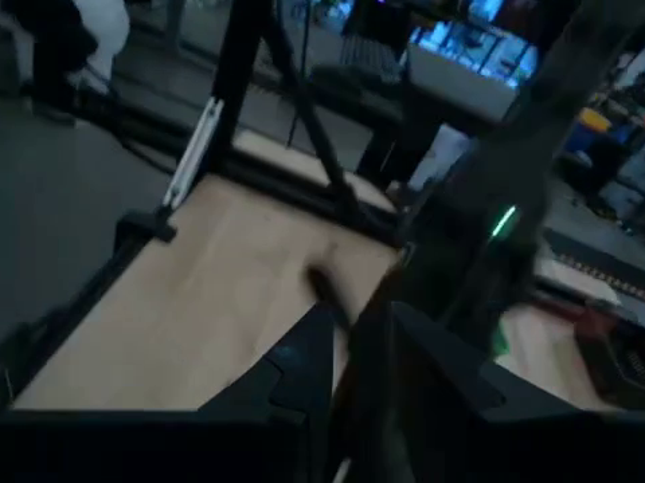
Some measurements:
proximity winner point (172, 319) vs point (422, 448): point (422, 448)
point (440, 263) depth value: 191 millimetres
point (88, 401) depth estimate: 328 millimetres
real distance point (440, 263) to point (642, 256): 4331 millimetres
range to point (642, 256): 3627 millimetres
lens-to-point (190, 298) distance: 442 millimetres
